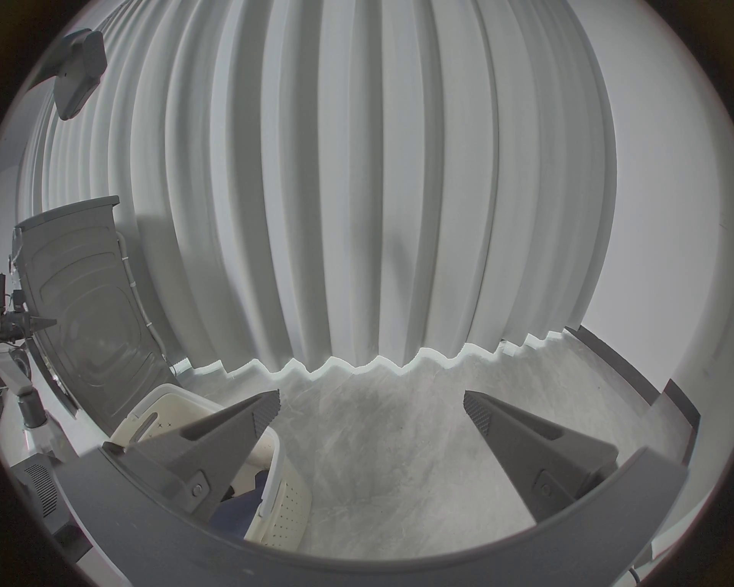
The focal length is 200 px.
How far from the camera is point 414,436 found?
1.853 feet

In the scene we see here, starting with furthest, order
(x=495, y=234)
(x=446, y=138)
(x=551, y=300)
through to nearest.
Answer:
(x=551, y=300) > (x=495, y=234) > (x=446, y=138)

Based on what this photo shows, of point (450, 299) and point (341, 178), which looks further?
point (450, 299)

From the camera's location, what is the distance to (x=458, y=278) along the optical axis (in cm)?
72.1

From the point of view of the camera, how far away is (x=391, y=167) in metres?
0.563

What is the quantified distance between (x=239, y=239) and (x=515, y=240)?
988mm

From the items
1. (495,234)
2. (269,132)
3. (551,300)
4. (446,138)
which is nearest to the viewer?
(269,132)

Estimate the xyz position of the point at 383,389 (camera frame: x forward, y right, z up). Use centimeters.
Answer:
(75.6, 6.5, -38.9)

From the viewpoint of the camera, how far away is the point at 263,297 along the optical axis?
679 mm

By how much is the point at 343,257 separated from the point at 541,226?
821 mm

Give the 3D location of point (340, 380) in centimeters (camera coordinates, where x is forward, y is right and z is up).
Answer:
(80.6, -11.5, -37.2)

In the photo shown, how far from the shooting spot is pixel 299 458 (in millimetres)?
491

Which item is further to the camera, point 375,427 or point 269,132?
point 375,427

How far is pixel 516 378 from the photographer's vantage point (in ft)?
2.399

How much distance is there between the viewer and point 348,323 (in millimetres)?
749

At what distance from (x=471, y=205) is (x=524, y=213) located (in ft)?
0.785

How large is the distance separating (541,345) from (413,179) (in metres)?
1.150

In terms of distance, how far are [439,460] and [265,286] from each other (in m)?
0.822

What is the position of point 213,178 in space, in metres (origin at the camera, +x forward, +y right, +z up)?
(0.529, -0.536, 0.402)

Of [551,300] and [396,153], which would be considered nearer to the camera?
[396,153]

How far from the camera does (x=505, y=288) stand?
0.740 meters

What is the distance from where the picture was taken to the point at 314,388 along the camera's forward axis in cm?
76.5

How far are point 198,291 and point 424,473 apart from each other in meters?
0.977
